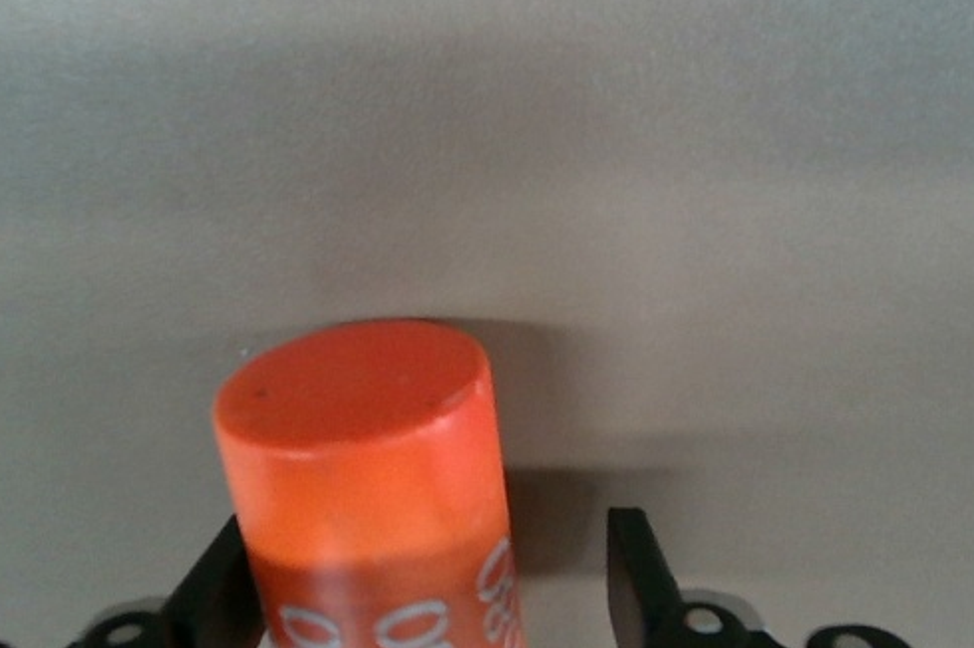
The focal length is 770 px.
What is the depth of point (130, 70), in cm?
13.6
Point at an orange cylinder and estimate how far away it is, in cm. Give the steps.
Location: (356, 430)
Opposite edges: (248, 545), (506, 512)
Apparent size = √((506 - 248)² + (545 - 512)²) = 260 px
True size ≈ 4.0 cm
Depth = focal length · true size / apparent size = 770 · 4.0 / 260 = 11.8 cm
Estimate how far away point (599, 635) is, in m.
0.171
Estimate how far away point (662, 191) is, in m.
0.138
